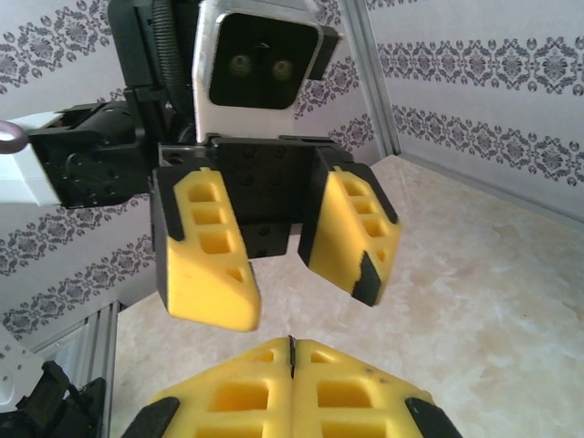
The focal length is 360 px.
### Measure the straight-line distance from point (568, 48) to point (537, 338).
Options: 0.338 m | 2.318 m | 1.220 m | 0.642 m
0.338 m

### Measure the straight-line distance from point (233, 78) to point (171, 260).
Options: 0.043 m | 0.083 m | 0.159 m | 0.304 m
0.083 m

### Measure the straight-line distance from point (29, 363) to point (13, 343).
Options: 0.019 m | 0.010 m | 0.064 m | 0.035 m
0.035 m

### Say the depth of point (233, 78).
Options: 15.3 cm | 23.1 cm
15.3 cm

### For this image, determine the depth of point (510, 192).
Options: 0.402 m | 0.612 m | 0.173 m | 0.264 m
0.612 m

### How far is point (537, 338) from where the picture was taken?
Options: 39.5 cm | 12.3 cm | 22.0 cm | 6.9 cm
39.5 cm

